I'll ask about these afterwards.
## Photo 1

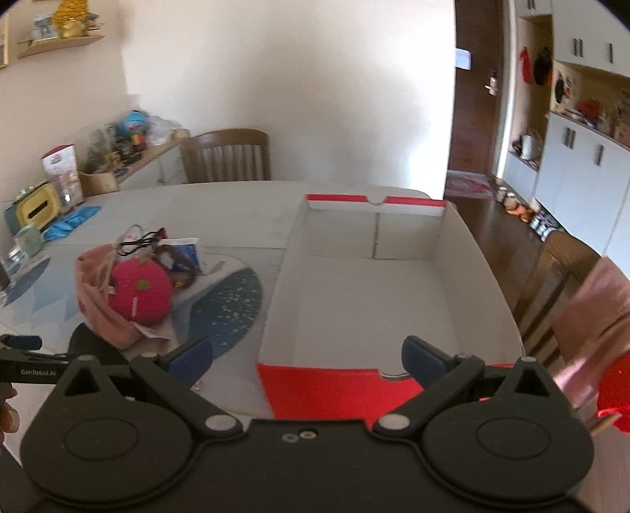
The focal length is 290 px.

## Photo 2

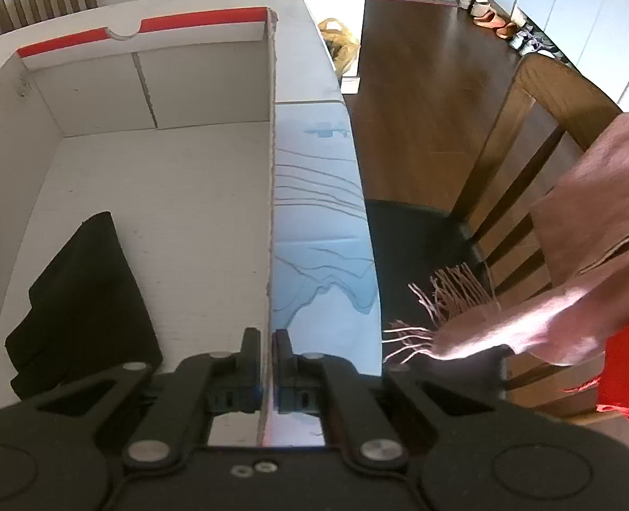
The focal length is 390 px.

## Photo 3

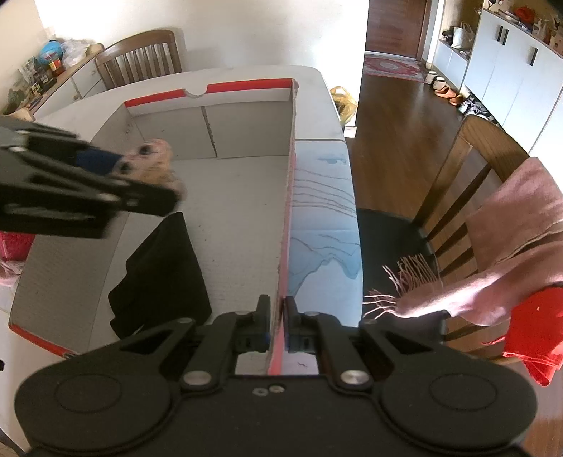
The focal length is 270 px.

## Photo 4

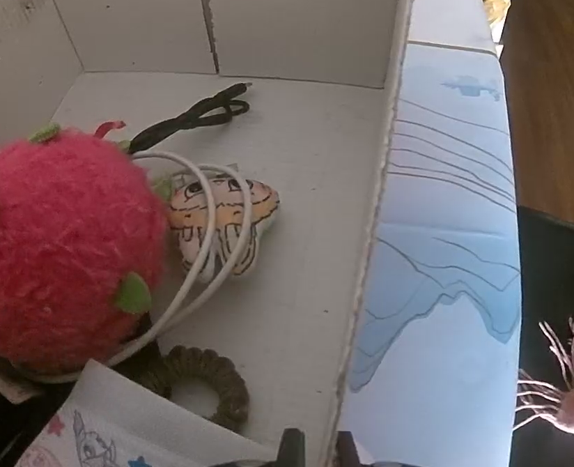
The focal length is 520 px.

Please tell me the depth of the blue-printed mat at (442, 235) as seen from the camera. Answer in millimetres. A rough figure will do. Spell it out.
Two hundred forty-eight millimetres.
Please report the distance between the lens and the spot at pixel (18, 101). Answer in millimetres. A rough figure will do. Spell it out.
Two hundred seventy-two millimetres.
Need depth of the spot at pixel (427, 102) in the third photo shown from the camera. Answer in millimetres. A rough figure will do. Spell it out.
One thousand eight hundred two millimetres.
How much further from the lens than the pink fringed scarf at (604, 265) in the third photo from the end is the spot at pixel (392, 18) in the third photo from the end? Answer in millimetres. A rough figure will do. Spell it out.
One thousand five hundred sixty-three millimetres.
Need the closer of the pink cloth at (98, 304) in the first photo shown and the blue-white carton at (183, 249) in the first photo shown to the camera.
The pink cloth.
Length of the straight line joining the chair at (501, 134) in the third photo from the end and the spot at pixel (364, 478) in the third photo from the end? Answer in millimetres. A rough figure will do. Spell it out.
Five hundred eighty-nine millimetres.
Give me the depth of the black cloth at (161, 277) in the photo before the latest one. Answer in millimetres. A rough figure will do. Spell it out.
Two hundred twenty-nine millimetres.
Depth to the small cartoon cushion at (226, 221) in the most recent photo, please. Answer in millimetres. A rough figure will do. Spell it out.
Two hundred fourteen millimetres.
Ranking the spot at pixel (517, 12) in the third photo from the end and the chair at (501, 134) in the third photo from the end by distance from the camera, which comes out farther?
The spot at pixel (517, 12) in the third photo from the end.
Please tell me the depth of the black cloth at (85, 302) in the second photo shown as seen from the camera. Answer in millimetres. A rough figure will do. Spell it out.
Two hundred seventeen millimetres.
